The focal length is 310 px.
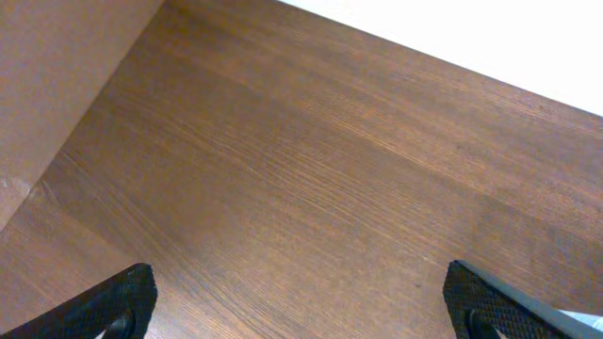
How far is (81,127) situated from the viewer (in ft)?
1.513

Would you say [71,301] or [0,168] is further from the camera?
[0,168]

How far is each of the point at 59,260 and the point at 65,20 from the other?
12.43 inches

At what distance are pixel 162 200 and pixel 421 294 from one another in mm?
345

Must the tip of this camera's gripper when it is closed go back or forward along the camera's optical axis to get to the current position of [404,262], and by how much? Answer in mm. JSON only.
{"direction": "forward", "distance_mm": 257}

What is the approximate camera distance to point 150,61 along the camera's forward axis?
477mm

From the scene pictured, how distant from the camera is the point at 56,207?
0.431 metres

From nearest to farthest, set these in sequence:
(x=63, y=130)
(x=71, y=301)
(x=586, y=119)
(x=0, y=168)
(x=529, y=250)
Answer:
1. (x=71, y=301)
2. (x=529, y=250)
3. (x=586, y=119)
4. (x=0, y=168)
5. (x=63, y=130)

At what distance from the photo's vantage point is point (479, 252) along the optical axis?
0.344 meters

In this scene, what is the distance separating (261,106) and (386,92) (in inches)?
6.79

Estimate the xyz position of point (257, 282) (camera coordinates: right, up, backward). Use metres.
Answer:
(-0.054, -0.136, -0.367)

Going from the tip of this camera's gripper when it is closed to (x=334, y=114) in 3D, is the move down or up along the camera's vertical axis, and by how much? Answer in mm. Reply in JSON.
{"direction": "up", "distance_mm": 109}

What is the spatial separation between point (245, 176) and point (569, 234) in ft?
1.260

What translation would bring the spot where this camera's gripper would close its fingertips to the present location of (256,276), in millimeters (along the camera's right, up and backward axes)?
(-55, -95, -274)

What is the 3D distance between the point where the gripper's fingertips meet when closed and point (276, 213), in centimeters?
29.4

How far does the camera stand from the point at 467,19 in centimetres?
34.2

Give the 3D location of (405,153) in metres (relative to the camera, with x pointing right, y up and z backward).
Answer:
(0.129, 0.020, -0.385)

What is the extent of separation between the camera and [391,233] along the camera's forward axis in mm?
362

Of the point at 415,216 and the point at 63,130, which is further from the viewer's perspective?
the point at 63,130

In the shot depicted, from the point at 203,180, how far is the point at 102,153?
0.549ft

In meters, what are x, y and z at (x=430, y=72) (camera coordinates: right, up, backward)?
(0.171, 0.132, -0.410)

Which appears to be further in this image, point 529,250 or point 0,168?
point 0,168

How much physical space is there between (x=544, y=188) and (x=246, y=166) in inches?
14.24

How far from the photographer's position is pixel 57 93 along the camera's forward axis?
418 mm

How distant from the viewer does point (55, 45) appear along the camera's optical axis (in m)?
0.388

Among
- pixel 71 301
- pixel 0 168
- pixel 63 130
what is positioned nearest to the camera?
pixel 71 301

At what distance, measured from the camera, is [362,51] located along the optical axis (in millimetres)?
432
